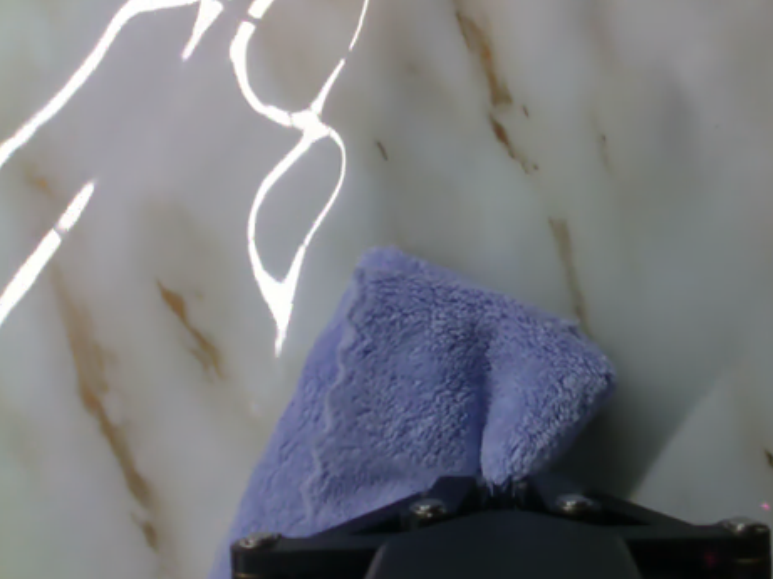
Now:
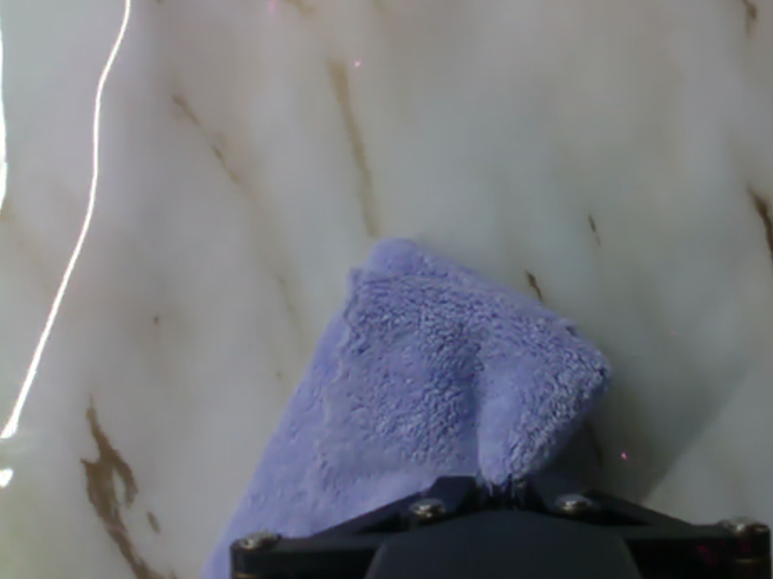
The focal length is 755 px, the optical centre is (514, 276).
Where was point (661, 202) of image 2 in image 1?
out of view
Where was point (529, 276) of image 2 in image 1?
[764, 452]
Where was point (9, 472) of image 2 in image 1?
out of view
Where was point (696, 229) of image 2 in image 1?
out of view
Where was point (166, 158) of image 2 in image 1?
hidden
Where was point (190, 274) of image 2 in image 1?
hidden
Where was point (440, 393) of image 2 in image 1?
moved
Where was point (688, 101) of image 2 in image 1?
out of view
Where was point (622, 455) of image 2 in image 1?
out of view
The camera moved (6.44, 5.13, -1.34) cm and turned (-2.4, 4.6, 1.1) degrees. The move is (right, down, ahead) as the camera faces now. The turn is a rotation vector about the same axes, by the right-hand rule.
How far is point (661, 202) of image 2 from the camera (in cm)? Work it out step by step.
Match in image 1: out of view, so can't triangulate
Estimated depth: about 30.3 cm
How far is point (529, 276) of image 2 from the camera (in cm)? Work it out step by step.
Match in image 1: (764, 452)
Lens distortion: small
Corrected for the turn = (764, 452) rotated by (2.4, -4.6, -1.1) degrees = (699, 411)
Parallax in x = 699 - 529 = 170 px
Pixels from centre = 699 - 514 = 185 px
Depth = (focal length * move right - pixels from centre * move ahead) / parallax = (755 * 6.44 - 185 * (-1.34)) / 170 = (4862.2 - (-247.9)) / 170 = 5110.1 / 170 = 30.1 cm
